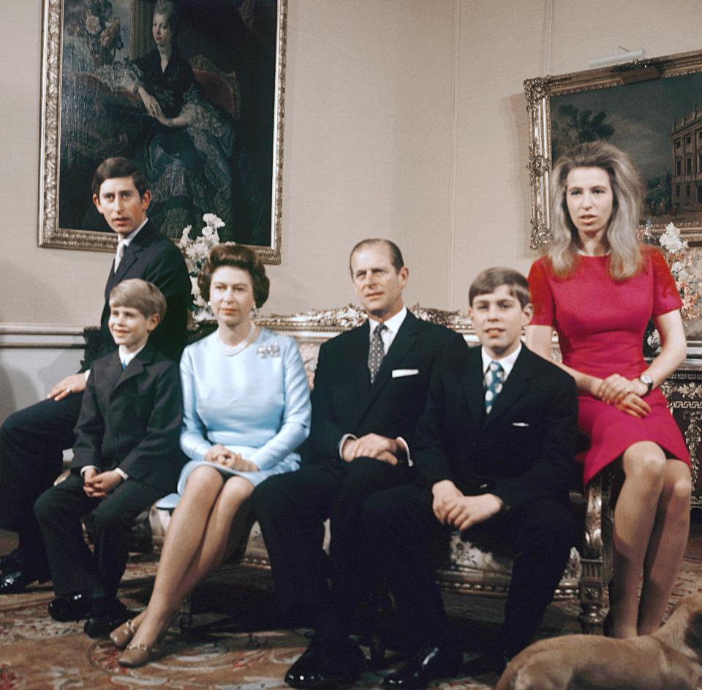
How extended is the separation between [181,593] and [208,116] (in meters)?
3.61

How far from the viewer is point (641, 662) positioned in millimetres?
2068

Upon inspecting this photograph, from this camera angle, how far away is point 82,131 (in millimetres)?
5113

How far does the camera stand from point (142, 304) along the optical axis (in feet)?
11.1

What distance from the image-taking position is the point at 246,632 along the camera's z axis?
3.22m

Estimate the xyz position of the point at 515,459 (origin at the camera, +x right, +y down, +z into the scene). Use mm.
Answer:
(537, 374, 2906)

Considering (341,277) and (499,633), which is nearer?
(499,633)

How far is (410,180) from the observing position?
680 centimetres

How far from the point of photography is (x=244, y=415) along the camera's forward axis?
3.26 metres

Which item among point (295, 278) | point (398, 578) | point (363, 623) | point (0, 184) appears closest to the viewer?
point (398, 578)

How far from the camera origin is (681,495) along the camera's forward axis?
2.91m

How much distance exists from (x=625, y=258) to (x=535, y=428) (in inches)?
29.0

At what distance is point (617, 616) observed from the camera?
2.88 meters

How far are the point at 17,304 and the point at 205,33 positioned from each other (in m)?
2.15

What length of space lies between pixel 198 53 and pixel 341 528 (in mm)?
3802

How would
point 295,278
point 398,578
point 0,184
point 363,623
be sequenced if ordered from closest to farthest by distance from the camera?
point 398,578
point 363,623
point 0,184
point 295,278

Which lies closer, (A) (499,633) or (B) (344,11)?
(A) (499,633)

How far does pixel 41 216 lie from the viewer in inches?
196

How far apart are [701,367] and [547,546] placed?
8.82 feet

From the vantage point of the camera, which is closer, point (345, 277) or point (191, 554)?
point (191, 554)

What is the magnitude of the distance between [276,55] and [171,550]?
4.11 meters

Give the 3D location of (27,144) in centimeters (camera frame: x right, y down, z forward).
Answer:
(-180, -111, 494)

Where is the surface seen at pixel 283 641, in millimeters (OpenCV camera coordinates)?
(-238, 1044, 3131)
